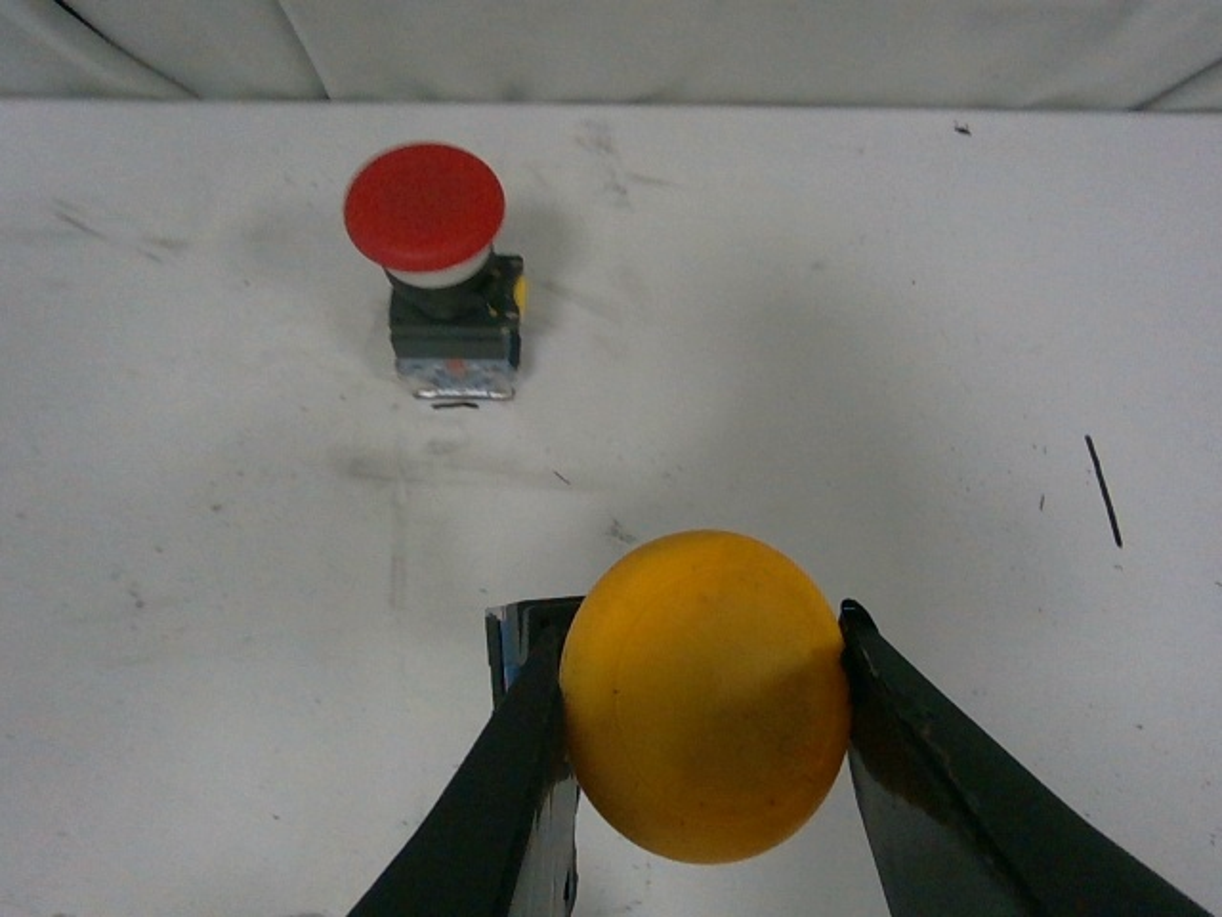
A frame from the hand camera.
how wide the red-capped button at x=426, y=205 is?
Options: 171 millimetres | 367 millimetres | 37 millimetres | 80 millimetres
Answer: 37 millimetres
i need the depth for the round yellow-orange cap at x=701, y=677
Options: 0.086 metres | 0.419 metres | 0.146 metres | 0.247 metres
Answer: 0.086 metres
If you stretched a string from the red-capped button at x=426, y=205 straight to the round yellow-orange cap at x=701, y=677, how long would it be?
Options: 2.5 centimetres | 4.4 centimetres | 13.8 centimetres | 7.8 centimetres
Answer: 13.8 centimetres
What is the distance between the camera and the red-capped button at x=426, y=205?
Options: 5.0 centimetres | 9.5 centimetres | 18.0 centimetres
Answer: 18.0 centimetres
